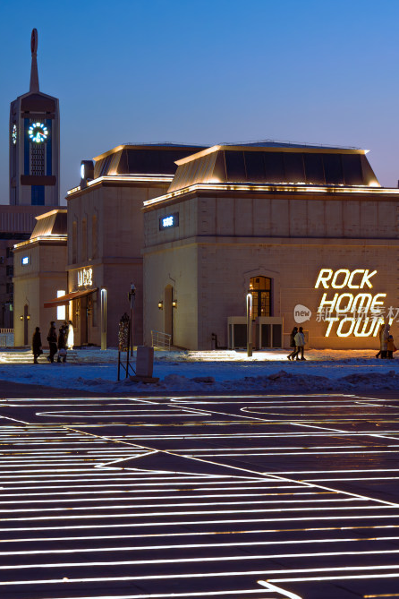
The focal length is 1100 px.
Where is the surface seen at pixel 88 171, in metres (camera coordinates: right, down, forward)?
(-7.78, -8.93, 76.78)

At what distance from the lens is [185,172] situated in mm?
64597

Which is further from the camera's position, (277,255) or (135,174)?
(135,174)

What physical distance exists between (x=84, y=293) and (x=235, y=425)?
5514 cm

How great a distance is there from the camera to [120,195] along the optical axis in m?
71.3

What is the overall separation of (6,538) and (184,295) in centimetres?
5189

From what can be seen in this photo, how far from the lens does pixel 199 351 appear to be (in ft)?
188

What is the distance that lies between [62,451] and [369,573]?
8325 millimetres

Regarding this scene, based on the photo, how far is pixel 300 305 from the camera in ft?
196

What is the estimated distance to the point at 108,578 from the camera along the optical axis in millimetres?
7413

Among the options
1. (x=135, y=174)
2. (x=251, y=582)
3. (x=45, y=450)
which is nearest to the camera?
(x=251, y=582)

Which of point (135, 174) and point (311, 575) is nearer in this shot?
point (311, 575)

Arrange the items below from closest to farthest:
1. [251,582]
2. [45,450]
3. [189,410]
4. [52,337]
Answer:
[251,582] → [45,450] → [189,410] → [52,337]

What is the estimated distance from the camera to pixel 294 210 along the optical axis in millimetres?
59643

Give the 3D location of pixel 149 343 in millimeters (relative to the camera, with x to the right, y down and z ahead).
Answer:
(-3000, 2649, 66339)

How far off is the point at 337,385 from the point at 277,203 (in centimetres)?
2864

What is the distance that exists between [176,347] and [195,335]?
3.24m

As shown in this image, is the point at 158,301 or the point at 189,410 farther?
the point at 158,301

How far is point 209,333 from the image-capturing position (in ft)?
192

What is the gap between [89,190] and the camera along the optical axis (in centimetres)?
7464

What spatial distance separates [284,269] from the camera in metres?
59.6

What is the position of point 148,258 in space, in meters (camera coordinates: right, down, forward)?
(-3.16, -2.53, 67.47)

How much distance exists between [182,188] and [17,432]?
4307 cm
